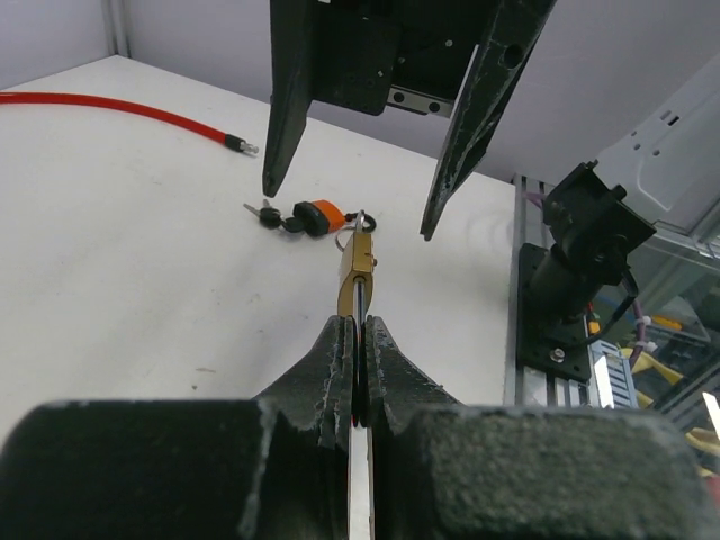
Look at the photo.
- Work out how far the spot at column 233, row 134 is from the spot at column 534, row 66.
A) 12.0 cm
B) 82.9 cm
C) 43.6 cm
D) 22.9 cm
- C
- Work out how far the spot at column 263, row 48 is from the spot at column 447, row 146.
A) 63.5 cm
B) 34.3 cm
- A
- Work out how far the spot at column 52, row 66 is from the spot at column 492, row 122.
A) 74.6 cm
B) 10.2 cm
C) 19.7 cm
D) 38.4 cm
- A
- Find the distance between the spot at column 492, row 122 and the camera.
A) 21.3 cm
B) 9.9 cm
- A
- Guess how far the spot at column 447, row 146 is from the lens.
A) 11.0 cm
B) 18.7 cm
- B
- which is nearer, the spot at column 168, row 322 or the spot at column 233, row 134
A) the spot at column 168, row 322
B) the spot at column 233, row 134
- A
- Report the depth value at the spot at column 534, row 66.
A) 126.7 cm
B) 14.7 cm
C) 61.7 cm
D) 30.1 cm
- C
